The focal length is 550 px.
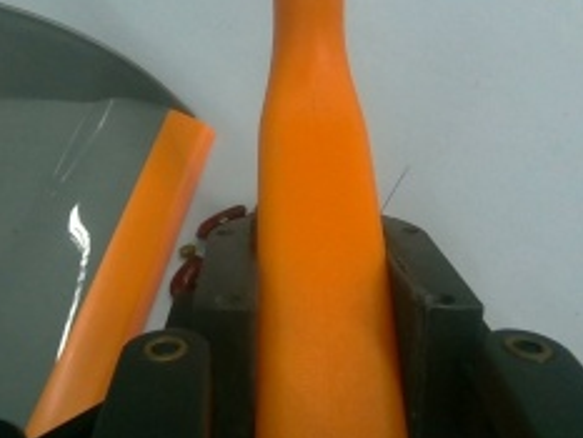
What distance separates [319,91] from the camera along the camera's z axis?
0.395 ft

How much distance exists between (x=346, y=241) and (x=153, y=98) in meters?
0.12

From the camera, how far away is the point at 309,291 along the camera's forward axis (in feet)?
0.29

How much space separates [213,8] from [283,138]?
0.13 metres

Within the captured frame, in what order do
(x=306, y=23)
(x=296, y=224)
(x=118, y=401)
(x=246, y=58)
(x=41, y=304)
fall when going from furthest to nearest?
(x=246, y=58), (x=41, y=304), (x=306, y=23), (x=296, y=224), (x=118, y=401)

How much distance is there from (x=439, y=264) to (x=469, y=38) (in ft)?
0.55

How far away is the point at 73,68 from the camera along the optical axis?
18.3cm

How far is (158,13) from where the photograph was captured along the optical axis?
0.21m

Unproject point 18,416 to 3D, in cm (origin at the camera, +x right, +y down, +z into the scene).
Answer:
(-6.9, 5.0, 13.3)

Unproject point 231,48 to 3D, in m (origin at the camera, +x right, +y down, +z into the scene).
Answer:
(-0.023, -0.064, 0.206)

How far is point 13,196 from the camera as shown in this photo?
0.16 m

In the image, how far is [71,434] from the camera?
0.07 meters

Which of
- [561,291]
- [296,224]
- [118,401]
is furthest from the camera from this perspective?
[561,291]

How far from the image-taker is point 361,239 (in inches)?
3.67

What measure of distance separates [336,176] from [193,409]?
56 millimetres

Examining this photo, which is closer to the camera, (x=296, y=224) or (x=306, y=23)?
(x=296, y=224)

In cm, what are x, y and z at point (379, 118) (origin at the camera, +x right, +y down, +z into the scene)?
(3.1, -3.6, 19.9)

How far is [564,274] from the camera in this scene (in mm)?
177

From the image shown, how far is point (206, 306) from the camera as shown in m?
0.08

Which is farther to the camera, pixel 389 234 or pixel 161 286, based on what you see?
pixel 161 286

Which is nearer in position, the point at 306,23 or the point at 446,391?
the point at 446,391

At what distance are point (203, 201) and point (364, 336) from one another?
99mm

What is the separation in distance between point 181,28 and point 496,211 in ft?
0.44
